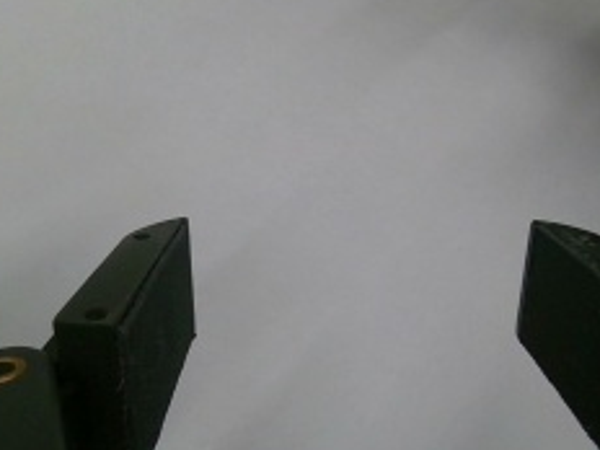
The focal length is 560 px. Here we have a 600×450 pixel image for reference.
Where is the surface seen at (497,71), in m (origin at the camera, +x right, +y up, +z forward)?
(0.102, 0.079, 0.291)

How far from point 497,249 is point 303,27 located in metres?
0.14

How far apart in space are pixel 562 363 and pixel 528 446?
11.1cm

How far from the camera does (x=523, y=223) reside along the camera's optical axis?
0.782 feet

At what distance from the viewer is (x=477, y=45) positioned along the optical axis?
30.0 cm

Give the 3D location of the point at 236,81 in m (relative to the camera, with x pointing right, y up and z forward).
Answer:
(-0.028, 0.063, 0.249)

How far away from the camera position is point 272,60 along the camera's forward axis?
26.1 cm

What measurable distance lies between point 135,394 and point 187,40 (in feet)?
0.70

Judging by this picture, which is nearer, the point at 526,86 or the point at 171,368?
the point at 171,368

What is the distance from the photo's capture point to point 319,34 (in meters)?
0.28

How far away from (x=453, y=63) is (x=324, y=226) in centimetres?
12.8

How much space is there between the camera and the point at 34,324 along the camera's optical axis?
0.17 meters

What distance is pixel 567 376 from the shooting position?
3.53 inches

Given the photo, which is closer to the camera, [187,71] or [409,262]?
[409,262]

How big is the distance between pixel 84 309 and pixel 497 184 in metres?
0.21

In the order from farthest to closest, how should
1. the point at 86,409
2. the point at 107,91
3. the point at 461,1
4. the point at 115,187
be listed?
the point at 461,1 → the point at 107,91 → the point at 115,187 → the point at 86,409

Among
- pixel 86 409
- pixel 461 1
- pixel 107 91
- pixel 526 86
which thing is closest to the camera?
pixel 86 409

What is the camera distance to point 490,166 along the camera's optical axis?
0.25m

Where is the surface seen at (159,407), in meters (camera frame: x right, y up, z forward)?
(-0.021, -0.028, 0.085)

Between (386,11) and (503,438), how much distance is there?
218 millimetres

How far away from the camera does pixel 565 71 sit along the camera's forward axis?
0.995 feet

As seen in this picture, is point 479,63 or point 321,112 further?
point 479,63

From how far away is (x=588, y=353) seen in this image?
3.32 inches
